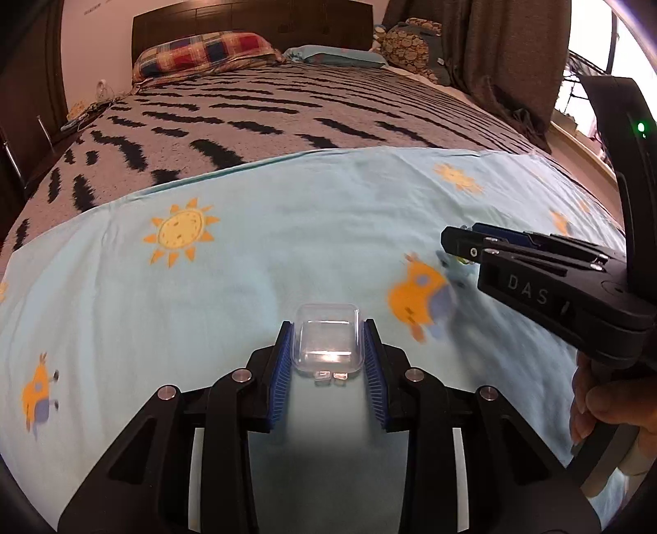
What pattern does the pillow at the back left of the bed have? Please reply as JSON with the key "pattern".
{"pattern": "plaid"}

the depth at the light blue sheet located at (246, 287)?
About 14.5 centimetres.

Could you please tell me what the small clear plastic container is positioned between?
The gripper's two jaws

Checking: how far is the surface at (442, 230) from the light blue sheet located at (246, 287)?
approx 15.7 centimetres

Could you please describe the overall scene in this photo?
The photo shows a bedroom with a large bed that has a dark headboard, pillows and a patterned cover, with a light blue sheet spread over the near part. A black gripper with blue-lined jaws is in the foreground around a small clear plastic container. At the right, a hand is holding another black device.

